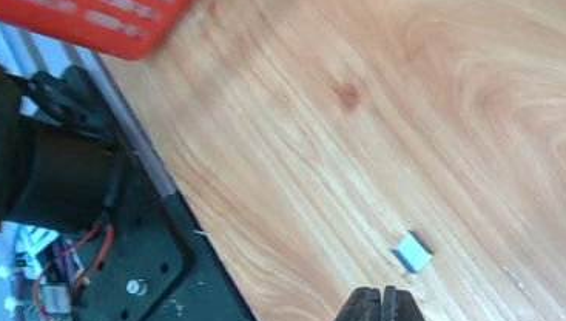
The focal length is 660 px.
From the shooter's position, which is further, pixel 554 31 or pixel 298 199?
pixel 298 199

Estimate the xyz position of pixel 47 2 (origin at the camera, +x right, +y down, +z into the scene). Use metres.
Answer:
(-0.125, -0.084, 0.388)

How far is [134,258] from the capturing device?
16.06 inches

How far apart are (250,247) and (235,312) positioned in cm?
3.6

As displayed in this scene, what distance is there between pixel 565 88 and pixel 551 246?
0.226 feet

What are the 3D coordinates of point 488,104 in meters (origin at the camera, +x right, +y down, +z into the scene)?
(0.094, -0.026, 0.297)

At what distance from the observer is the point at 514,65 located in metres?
0.29

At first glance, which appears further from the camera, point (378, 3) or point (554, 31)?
point (378, 3)

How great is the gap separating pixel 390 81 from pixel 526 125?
0.256 ft

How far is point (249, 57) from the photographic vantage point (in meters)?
0.40

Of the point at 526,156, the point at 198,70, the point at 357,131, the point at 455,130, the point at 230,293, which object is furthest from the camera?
the point at 198,70

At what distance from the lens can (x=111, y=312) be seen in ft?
1.35

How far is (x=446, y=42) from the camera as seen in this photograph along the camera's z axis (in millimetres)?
320

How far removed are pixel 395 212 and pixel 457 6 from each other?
0.342 ft

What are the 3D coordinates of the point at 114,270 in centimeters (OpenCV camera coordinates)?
(-10.1, 6.8, 41.7)

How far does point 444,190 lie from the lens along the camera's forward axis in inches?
11.79

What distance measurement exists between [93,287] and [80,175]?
0.07 metres

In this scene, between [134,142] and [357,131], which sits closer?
[357,131]

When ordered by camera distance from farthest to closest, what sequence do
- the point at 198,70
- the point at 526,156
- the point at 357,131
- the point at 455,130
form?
the point at 198,70 > the point at 357,131 > the point at 455,130 > the point at 526,156

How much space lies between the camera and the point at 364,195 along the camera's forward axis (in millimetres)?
327

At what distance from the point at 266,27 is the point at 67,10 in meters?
0.11

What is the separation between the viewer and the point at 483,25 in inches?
12.20

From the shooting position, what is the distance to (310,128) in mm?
360
